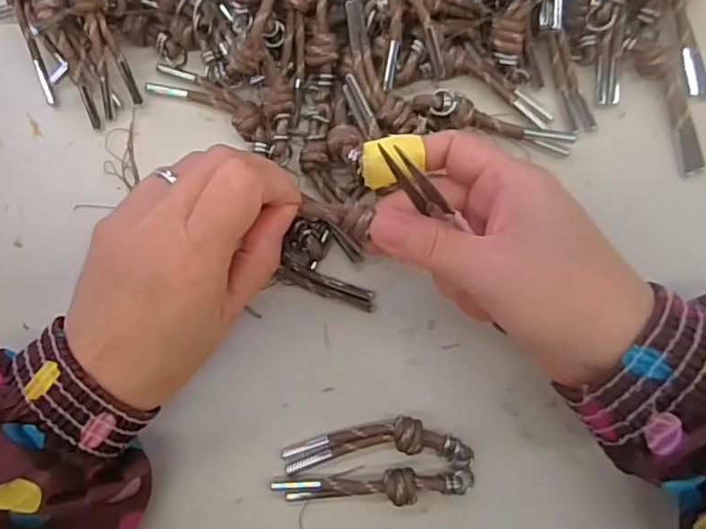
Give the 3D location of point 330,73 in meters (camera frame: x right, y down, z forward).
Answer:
(-0.012, -0.098, 0.304)

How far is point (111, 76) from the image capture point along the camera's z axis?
0.303 metres

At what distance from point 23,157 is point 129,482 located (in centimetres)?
18.7

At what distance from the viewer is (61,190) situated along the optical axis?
12.04 inches

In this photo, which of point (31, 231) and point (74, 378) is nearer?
point (74, 378)

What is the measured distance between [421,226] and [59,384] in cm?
15.5

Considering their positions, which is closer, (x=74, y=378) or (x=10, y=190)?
(x=74, y=378)

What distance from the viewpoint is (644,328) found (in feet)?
0.715

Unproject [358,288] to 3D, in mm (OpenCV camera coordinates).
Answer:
(2, 12, 300)

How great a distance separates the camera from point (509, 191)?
0.239 meters

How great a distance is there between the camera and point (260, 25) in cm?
28.3

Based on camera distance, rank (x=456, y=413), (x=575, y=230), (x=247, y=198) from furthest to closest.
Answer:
(x=456, y=413), (x=575, y=230), (x=247, y=198)

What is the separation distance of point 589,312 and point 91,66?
26.5 cm

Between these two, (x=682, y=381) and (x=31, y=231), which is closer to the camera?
(x=682, y=381)

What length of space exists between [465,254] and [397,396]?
0.306ft

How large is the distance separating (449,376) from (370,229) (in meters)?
0.093

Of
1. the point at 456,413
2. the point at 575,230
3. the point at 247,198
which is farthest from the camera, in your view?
the point at 456,413

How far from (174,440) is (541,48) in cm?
27.3

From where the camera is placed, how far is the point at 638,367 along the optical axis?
21.8 cm

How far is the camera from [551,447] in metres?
0.291

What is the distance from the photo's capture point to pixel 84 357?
8.71 inches

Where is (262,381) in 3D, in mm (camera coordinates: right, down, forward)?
(-46, 59, 293)

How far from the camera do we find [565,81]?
0.317 meters
